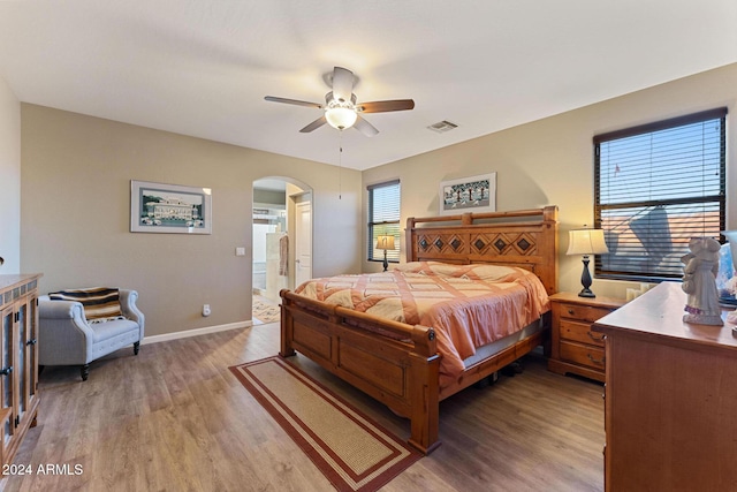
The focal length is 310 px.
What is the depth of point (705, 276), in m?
1.10
